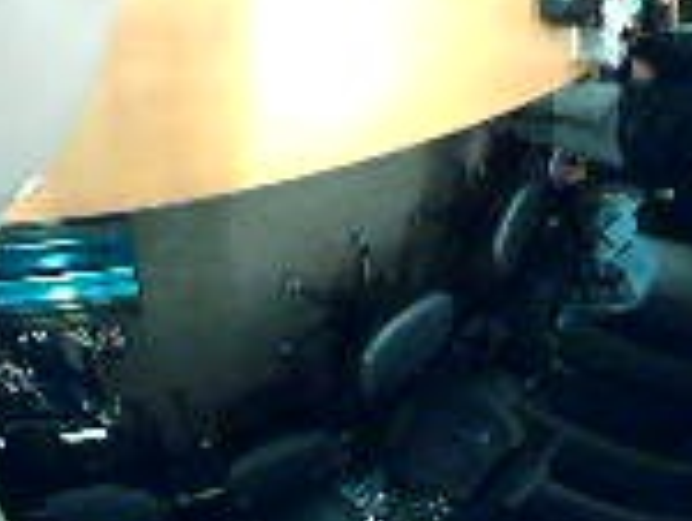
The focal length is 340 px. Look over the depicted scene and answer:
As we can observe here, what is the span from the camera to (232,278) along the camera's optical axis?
1.47 metres

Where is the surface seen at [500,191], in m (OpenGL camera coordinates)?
(1.106, 0.411, -2.415)

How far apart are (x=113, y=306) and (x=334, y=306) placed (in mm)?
1472

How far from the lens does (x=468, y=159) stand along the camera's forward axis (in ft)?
7.14

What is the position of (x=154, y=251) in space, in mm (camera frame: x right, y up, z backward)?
(-671, -17, -1190)

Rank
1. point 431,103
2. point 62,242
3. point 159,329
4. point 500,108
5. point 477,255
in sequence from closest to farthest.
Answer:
1. point 62,242
2. point 431,103
3. point 500,108
4. point 159,329
5. point 477,255

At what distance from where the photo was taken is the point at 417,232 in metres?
2.16

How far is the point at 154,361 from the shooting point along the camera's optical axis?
148.0 centimetres

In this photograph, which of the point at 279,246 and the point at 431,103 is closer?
the point at 431,103

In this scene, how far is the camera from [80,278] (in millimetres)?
398

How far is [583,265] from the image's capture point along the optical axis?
1.90m

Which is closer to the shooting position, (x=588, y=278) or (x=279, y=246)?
(x=279, y=246)

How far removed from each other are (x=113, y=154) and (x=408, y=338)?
1324 mm

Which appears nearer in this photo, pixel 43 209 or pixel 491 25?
pixel 43 209

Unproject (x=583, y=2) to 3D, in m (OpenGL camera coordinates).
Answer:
(0.732, 0.626, -0.694)

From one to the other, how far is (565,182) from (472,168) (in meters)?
0.61

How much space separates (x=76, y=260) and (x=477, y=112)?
2.589 ft

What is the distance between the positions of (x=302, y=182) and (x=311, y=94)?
1.01 m

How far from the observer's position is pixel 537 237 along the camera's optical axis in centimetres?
211.7

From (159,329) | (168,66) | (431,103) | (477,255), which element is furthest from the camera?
(477,255)

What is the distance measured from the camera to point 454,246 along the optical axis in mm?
2540

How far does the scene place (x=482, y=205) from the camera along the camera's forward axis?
2.48 meters

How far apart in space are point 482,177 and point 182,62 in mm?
2399
